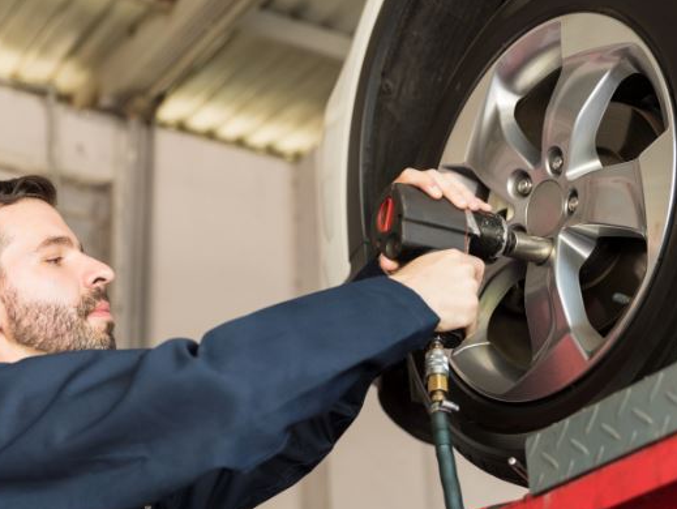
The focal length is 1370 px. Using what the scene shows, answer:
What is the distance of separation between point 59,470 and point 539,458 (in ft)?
1.80

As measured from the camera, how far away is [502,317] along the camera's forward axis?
188 centimetres

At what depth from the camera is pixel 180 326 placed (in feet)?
17.6

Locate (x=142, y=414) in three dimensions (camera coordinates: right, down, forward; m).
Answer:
(-0.21, 0.17, 1.45)

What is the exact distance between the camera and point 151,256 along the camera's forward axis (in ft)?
17.9

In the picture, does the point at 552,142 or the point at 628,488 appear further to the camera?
the point at 552,142

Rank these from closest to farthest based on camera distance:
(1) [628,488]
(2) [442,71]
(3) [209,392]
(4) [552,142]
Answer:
1. (1) [628,488]
2. (3) [209,392]
3. (4) [552,142]
4. (2) [442,71]

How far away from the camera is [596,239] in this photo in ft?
5.46

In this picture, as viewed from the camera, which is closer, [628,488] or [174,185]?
[628,488]

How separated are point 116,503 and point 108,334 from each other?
0.46 metres

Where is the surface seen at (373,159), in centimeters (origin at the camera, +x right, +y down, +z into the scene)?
(5, -14, 208)

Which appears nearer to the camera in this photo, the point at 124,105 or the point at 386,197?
the point at 386,197

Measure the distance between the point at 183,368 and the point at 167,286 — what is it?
4.03 meters

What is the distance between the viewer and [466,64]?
6.35ft

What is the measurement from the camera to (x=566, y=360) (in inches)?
64.8

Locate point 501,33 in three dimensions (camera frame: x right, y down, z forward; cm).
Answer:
(22, -30, 186)

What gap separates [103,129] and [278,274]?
0.94 m

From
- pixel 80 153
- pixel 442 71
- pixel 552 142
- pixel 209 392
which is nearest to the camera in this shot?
pixel 209 392

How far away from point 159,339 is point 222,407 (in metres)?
3.90

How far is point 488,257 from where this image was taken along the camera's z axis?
1.63 metres

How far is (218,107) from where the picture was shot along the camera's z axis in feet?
19.5

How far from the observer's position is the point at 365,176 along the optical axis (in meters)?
2.07

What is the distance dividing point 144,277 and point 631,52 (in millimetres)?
3953
